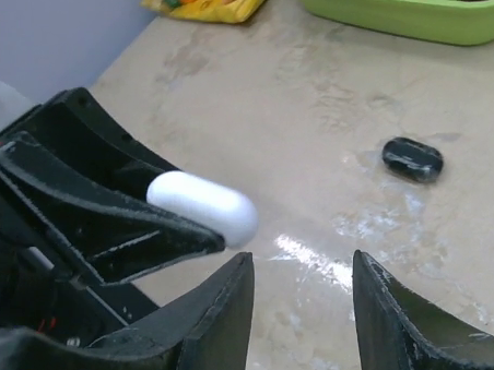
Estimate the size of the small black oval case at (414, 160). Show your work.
Physical size ≈ 6.3 cm
Edges: (384, 149), (440, 170)
Apparent size = √((440 - 384)² + (170 - 149)²) = 60 px
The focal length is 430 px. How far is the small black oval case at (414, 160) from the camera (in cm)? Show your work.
Depth = focal length × physical size / apparent size = 430 × 6.3 / 60 = 45.1 cm
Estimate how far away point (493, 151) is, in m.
0.45
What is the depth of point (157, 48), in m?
0.70
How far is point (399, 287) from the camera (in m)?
0.11
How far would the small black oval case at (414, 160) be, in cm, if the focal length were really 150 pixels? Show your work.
Depth = focal length × physical size / apparent size = 150 × 6.3 / 60 = 15.8 cm
